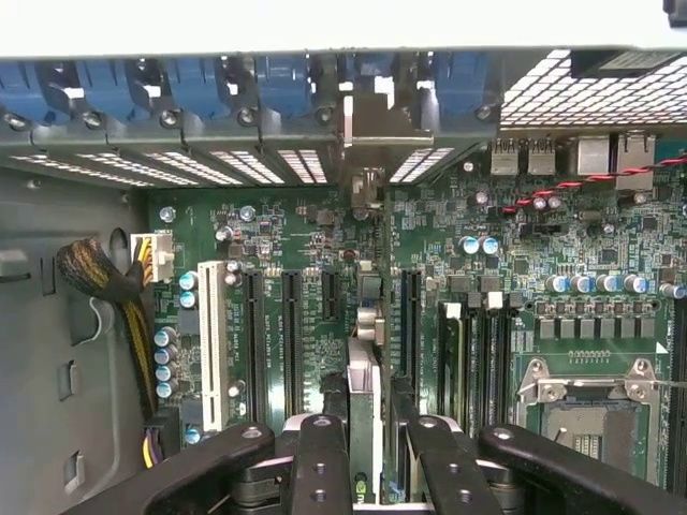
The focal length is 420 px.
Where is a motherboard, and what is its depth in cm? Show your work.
Position in the image: (528, 289)
Opposite edges: (155, 299), (674, 326)
Size in pixels = √((674 − 155)² + (326 − 299)²) = 520 px
Real size ≈ 27.6 cm
Distance = focal length × real size ÷ size in pixels = 420 × 27.6 ÷ 520 = 22.3 cm
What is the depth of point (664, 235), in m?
0.219
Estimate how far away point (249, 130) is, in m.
0.111
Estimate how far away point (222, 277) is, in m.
0.217
